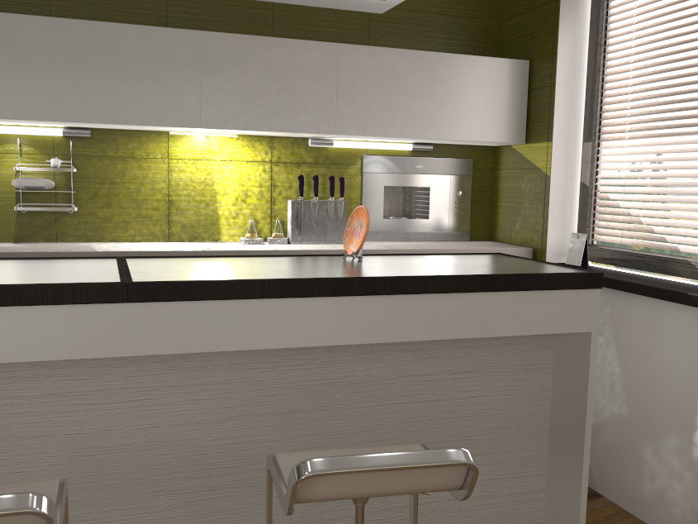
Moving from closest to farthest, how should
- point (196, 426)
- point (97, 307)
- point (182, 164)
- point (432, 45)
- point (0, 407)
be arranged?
point (97, 307) < point (0, 407) < point (196, 426) < point (182, 164) < point (432, 45)

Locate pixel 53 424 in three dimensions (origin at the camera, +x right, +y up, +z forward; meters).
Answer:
(-0.83, -0.46, 2.07)

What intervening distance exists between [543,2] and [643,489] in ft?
7.89

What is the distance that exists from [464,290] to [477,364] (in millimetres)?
400

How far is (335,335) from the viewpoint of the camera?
2094 millimetres

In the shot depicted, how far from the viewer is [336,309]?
2085 mm

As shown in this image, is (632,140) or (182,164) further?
(632,140)

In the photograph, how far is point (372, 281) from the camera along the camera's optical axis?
2.11m

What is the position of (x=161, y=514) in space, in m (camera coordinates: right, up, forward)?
(-0.56, -0.76, 2.20)

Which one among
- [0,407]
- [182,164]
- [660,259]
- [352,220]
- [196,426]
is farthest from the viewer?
[182,164]

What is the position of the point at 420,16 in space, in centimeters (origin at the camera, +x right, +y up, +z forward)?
(39, 133, 399)

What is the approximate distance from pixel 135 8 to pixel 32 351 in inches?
87.5

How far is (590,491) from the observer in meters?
3.38

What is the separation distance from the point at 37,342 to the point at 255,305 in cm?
56

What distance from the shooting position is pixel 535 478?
8.58 feet

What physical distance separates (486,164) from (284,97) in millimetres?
1338

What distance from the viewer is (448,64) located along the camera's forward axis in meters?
3.71

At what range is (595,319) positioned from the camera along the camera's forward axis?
7.79 ft

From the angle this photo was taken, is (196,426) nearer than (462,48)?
Yes

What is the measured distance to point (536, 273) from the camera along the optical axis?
2.30 metres

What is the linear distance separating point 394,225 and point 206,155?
3.54ft

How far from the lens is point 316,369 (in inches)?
90.8
